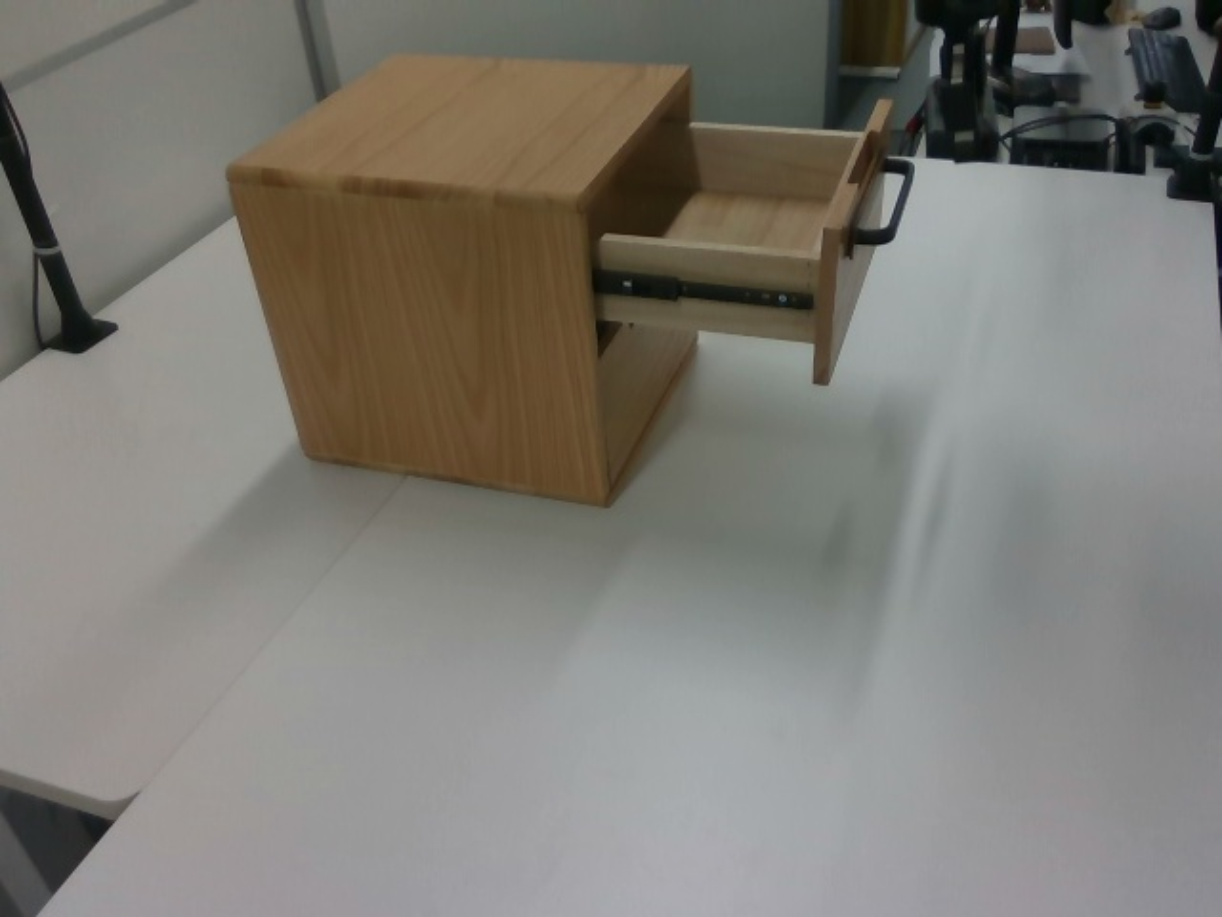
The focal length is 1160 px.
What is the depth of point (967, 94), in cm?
96.7
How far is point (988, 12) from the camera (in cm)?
95.1
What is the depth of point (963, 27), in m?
0.956
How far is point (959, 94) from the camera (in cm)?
96.9
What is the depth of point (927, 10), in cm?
96.6
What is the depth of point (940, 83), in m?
0.963
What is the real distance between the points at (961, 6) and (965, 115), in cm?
9.2
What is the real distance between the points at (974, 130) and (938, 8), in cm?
12.0
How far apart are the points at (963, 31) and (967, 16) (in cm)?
1.2
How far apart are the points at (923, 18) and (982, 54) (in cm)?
5.9
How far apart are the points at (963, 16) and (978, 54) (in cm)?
4.2
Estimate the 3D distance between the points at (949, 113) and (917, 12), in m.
0.088
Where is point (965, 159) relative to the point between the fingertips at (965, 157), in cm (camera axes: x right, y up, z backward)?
-0.3, -0.4, 0.9
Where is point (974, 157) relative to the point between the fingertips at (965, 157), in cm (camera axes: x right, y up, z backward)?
0.5, -0.3, 1.3
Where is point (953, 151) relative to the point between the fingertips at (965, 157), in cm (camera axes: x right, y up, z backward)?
-1.3, 0.3, 0.9
